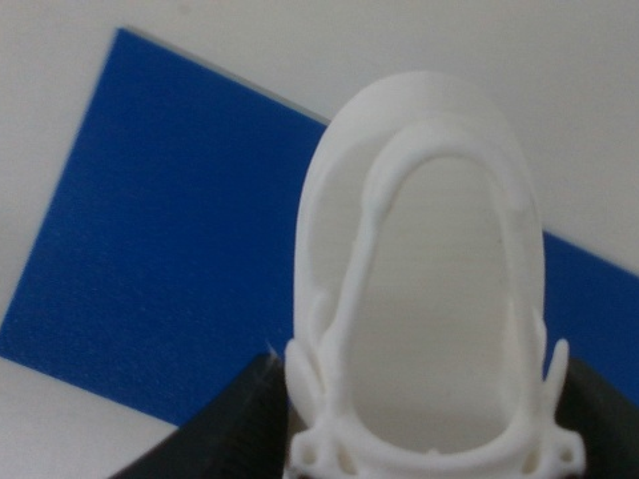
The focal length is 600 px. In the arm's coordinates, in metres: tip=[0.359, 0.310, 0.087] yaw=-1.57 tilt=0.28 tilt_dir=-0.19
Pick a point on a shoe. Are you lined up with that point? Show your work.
Shoe: pixel (422, 285)
Going straight down, the gripper lands at: (413, 398)
Error right in the image ≈ 0.003 m
Error up in the image ≈ 0.021 m
Image right, in the arm's axes = (cos(yaw), sin(yaw)) = (cos(-1.57), sin(-1.57)) = (0.001, -1.000)
Image up, in the arm's axes = (-sin(yaw), cos(yaw)) = (1.000, 0.001)
Move = error right · image right + error up · image up = 0.003 · (0.001, -1.000) + 0.021 · (1.000, 0.001) = (0.021, -0.003) m
New position = tip + move = (0.359, 0.310) + (0.021, -0.003) = (0.380, 0.307) m
Distance to move = √(0.021² + (-0.003)²) = 0.021 m
Lined up (within 0.02 m)? 0.021 ≥ 0.02, so no
